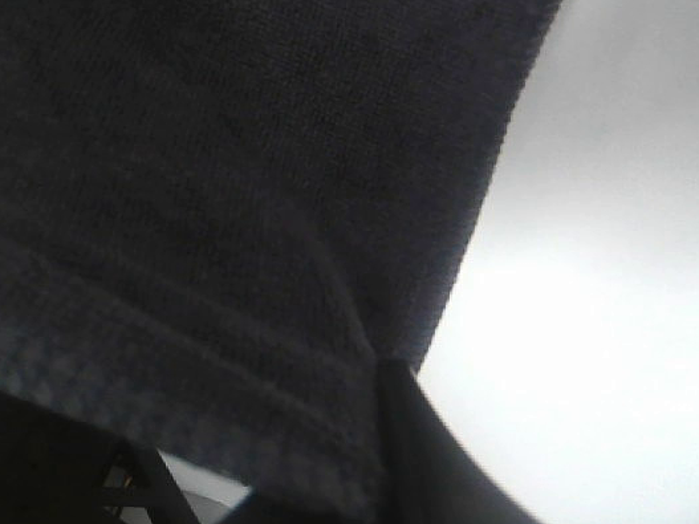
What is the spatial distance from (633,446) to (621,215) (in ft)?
0.31

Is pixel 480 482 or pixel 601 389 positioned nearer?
pixel 480 482

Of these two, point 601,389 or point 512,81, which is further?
point 601,389

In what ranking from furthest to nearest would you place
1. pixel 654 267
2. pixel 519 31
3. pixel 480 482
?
pixel 654 267 > pixel 519 31 > pixel 480 482

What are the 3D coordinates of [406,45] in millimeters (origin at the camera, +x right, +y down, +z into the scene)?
(12, -47, 143)

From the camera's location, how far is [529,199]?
6.71 inches

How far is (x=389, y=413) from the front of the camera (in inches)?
3.84

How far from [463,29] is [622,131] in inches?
1.80

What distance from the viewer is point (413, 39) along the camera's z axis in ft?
0.47

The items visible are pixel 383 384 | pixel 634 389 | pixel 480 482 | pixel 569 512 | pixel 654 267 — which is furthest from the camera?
pixel 569 512

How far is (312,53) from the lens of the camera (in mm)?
143

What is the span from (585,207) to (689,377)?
0.07m

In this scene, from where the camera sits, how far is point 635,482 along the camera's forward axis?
23.2cm

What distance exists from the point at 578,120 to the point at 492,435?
0.401 ft

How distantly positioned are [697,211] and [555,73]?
0.05m

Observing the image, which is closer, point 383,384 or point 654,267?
point 383,384

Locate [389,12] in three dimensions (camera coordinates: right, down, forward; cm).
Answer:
(0.9, -5.3, 14.1)

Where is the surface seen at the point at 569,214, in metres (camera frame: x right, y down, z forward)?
(0.057, -0.012, 0.171)

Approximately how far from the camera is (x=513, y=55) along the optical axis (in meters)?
0.14

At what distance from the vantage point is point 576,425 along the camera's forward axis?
0.22 meters

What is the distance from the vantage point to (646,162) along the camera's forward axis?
0.16 m

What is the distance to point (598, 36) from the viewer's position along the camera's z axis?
0.14 metres
